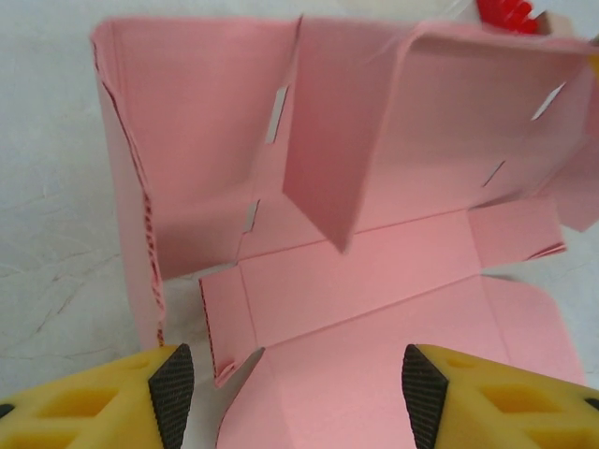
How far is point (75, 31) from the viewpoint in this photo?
0.540 feet

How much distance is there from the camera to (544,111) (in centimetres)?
16.7

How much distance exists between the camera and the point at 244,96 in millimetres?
97

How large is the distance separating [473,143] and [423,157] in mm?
27

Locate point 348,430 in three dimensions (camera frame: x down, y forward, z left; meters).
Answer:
(0.096, 0.170, -0.025)

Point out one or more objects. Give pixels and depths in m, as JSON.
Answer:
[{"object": "paper box", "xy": [374, 290], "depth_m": 0.196}, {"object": "desk", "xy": [47, 234], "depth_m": 0.140}]

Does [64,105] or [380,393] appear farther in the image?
[380,393]

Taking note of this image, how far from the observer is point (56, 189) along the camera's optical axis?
14.5 centimetres

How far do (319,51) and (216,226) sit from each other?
0.080m

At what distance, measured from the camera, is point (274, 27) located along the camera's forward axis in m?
0.085

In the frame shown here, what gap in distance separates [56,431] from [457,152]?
171 millimetres

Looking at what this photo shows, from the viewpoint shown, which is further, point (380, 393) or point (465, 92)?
point (380, 393)

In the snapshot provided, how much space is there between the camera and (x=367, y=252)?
7.85 inches

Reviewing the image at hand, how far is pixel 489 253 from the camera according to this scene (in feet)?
0.759

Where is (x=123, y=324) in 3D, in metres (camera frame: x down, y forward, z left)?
(0.038, 0.142, 0.067)

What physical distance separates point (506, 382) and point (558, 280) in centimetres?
22.8

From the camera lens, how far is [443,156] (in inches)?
6.55

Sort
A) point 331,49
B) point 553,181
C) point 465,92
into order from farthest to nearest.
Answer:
point 553,181, point 465,92, point 331,49
